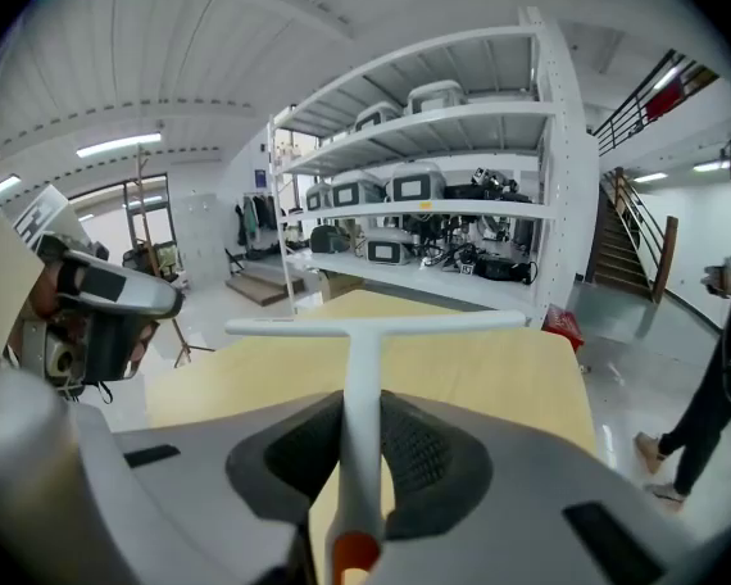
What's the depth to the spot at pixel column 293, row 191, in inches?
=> 209.8
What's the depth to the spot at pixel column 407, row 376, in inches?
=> 10.5
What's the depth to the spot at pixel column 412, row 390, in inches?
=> 9.5
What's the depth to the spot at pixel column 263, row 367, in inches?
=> 11.5
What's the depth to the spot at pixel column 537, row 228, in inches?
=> 38.2
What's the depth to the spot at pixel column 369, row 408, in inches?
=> 4.0
